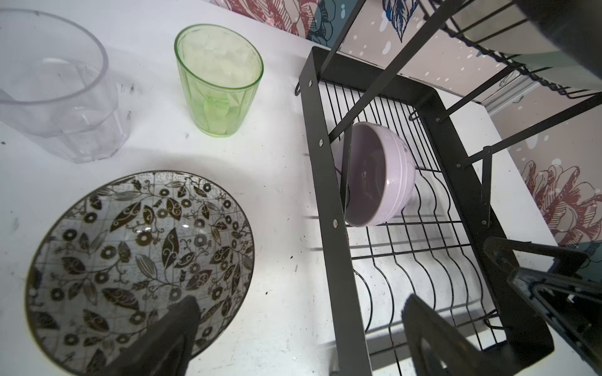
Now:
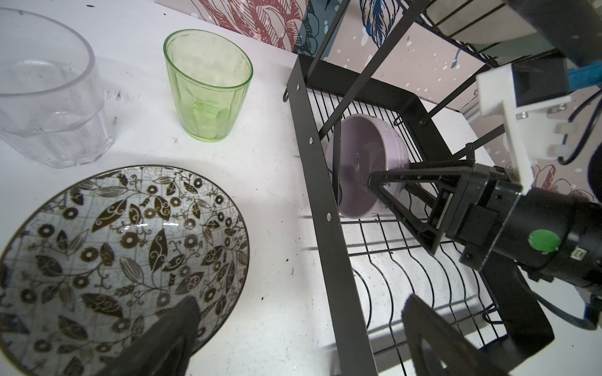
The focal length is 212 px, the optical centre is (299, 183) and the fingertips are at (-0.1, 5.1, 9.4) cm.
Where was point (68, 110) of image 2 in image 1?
[85, 105]
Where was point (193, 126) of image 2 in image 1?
[203, 122]
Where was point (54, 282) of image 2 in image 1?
[78, 279]
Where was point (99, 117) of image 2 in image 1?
[115, 116]
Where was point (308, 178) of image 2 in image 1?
[316, 181]
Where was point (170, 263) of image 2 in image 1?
[181, 260]
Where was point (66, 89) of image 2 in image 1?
[83, 94]
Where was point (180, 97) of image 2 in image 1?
[190, 95]
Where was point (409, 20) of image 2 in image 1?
[434, 27]
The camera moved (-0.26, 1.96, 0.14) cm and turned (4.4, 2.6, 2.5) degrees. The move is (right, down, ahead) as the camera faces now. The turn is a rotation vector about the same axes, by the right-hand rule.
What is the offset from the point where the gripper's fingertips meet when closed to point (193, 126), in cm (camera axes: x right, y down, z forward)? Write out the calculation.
Match in image 1: (203, 122)
Lens distortion: small
Without the rotation = (203, 122) rotated by (-4.4, -2.6, -2.5) degrees = (191, 143)
Disparity in y = 143 - 126 = 17 px
Pixels from centre = 143 - 183 = -40 px
Depth = (focal length * move down - pixels from centre * move ahead) / disparity = (212 * 1.96 - (-40) * 0.14) / 17 = (415.52 - (-5.6)) / 17 = 421.12 / 17 = 24.8 cm
Right of the camera ~ -12.4 cm
Down from the camera ~ -6.2 cm
From the fingertips = (right, down, depth) - fingertips = (-12.4, -6.2, 24.8) - (-0.1, 5.1, 9.4) = (-12.3, -11.3, 15.4) cm
Between the fingers? no
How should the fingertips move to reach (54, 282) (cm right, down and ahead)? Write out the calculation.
Match in image 1: (78, 279)
Lens distortion: small
Without the rotation = (78, 279) rotated by (-4.4, -2.6, -2.5) degrees = (52, 316)
Disparity in y = 316 - 282 = 34 px
Pixels from centre = 316 - 183 = 133 px
Depth = (focal length * move down - pixels from centre * move ahead) / disparity = (212 * 1.96 - 133 * 0.14) / 34 = (415.52 - 18.62) / 34 = 396.9 / 34 = 11.7 cm
Right of the camera ~ -13.6 cm
Down from the camera ~ 5.2 cm
From the fingertips = (right, down, depth) - fingertips = (-13.6, 5.2, 11.7) - (-0.1, 5.1, 9.4) = (-13.5, 0.1, 2.3) cm
Between the fingers? no
